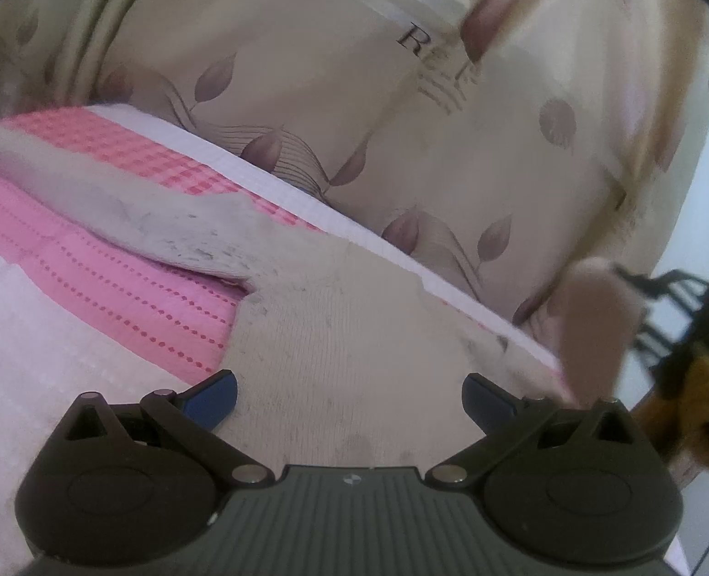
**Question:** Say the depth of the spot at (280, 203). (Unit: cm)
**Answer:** 40.4

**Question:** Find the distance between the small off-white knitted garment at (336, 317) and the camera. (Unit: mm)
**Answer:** 250

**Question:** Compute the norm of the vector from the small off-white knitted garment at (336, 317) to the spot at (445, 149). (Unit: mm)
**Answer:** 348

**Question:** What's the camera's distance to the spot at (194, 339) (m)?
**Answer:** 0.166

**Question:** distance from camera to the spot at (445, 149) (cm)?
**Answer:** 46.4

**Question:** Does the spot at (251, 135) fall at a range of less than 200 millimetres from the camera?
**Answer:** no

